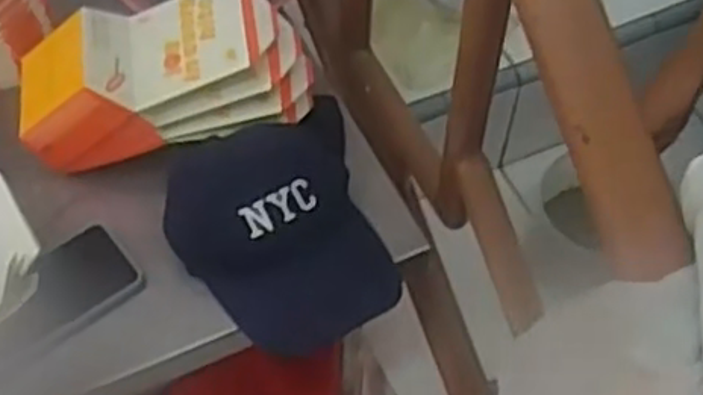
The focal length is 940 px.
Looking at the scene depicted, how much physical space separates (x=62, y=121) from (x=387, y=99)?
31.6cm

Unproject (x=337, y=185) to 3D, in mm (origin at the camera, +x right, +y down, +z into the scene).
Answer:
(-12, -10, 774)

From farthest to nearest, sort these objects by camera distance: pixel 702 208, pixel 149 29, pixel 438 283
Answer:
pixel 438 283 → pixel 149 29 → pixel 702 208

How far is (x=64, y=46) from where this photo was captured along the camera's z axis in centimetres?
79.5

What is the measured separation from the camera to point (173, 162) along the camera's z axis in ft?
2.555

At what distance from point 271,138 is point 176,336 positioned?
0.615 ft

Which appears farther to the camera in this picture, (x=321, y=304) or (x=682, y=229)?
(x=321, y=304)

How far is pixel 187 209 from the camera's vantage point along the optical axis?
2.525 feet

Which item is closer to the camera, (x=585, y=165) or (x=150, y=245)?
(x=585, y=165)

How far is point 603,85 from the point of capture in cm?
55.9

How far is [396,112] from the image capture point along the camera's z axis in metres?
0.922

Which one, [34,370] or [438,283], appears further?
[438,283]

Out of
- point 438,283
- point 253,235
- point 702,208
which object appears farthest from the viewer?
point 438,283

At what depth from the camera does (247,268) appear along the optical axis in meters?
0.751

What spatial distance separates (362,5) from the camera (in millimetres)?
888

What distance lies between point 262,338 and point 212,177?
13.6 cm

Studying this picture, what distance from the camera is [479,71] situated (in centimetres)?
70.7

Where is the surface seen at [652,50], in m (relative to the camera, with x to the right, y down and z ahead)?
(0.336, -0.164, 1.092)

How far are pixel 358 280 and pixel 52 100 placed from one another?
0.980ft

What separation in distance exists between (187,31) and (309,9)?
22.3cm

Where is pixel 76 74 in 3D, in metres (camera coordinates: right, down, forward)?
(-0.228, -0.102, 0.772)

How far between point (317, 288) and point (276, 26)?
0.224 meters

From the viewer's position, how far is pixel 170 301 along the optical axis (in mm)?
790
